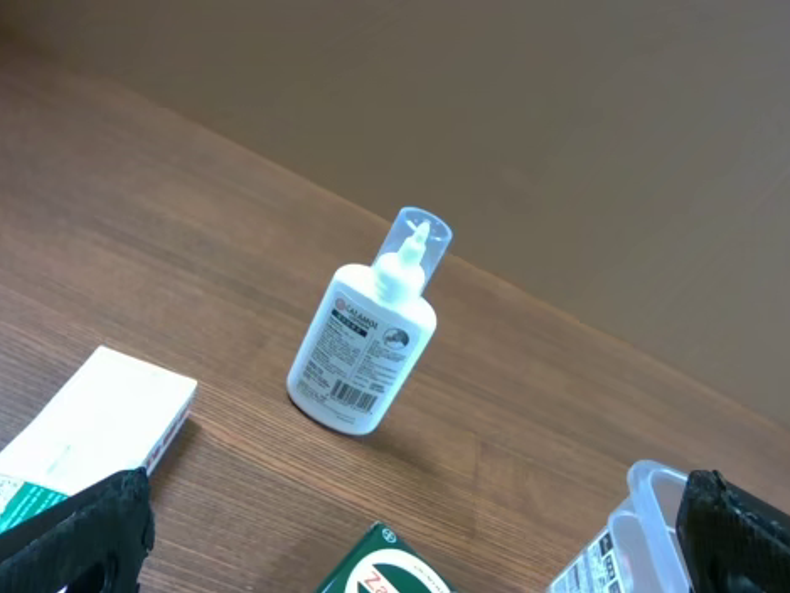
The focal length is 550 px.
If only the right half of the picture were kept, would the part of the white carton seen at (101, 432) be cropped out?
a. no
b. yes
b
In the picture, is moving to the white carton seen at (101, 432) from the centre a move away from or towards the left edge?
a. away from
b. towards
b
